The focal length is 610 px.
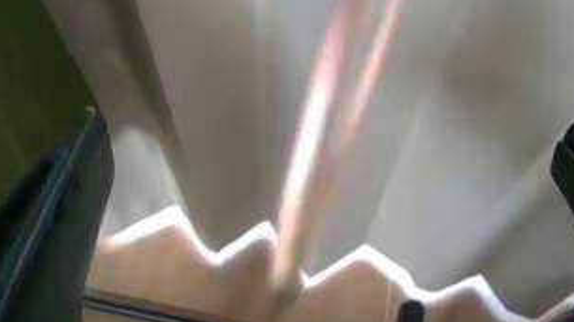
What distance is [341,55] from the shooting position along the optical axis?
0.612 metres

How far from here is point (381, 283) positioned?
3.422 ft

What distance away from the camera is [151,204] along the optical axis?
105.0 centimetres

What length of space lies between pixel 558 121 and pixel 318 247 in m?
0.493

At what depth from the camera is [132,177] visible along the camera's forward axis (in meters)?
0.954

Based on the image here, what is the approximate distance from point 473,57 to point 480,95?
6.5 cm

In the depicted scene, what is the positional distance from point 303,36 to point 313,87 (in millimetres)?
82

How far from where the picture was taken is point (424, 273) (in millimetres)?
1037

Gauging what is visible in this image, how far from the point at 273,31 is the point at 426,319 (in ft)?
2.093

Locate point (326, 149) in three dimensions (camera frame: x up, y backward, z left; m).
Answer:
(0.014, -0.794, -0.051)

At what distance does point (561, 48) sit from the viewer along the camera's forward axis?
0.557 m

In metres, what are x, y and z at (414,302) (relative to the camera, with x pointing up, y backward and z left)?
(-0.240, -1.033, -0.217)

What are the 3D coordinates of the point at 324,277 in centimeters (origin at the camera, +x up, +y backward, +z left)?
(-19.9, -104.1, -6.4)

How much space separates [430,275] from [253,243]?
1.004 ft

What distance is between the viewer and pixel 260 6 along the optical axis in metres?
0.567

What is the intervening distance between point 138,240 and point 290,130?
1.387ft

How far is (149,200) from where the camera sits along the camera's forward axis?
1.042m

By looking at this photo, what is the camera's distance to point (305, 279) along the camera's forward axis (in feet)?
3.403
